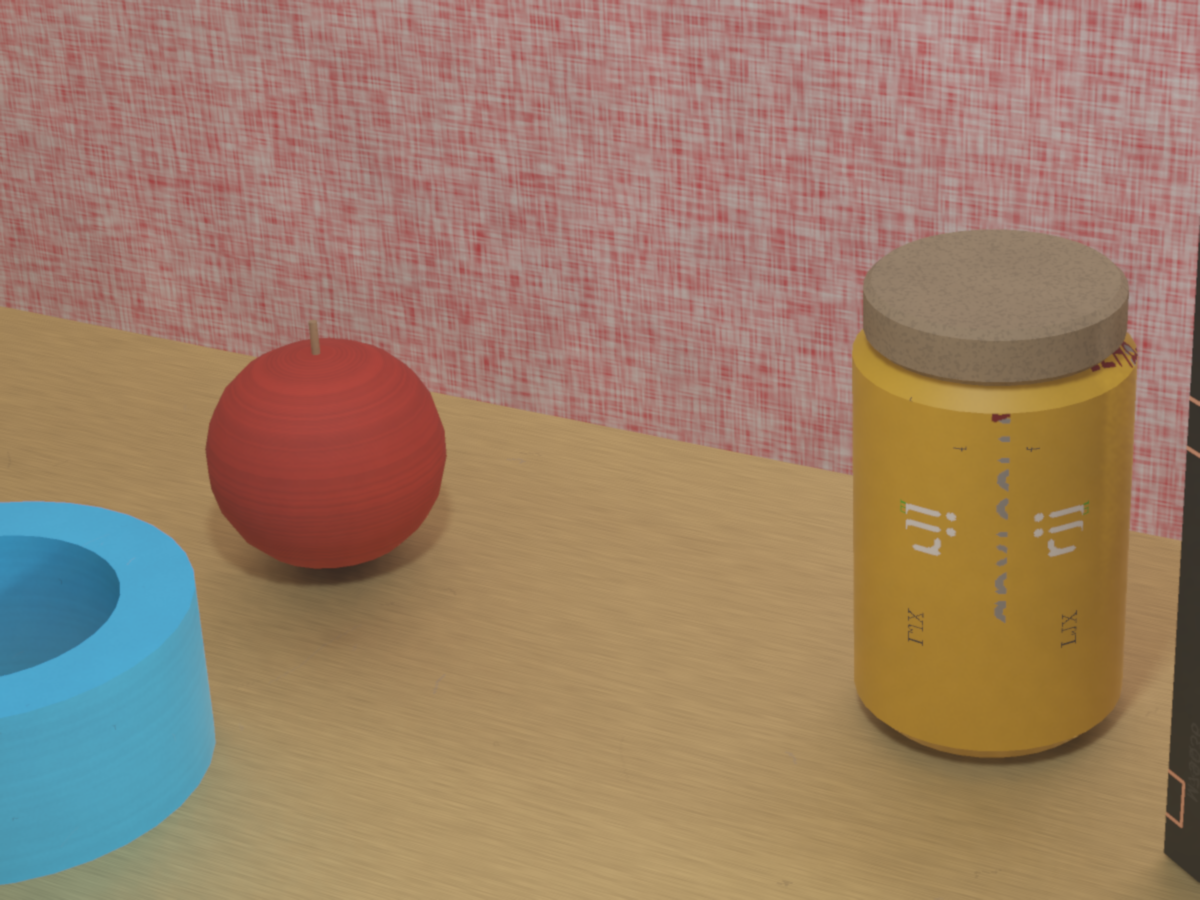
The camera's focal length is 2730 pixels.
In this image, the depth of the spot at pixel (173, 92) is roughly 1.133 m.
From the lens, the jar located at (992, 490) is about 0.669 m away.
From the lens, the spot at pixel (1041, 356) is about 0.656 m away.
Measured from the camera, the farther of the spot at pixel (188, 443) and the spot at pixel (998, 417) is the spot at pixel (188, 443).
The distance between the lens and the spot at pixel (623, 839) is 0.687 m.
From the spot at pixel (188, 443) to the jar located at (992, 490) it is 0.324 m.
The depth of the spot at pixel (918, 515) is 0.680 m.
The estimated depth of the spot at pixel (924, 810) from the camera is 0.692 m.
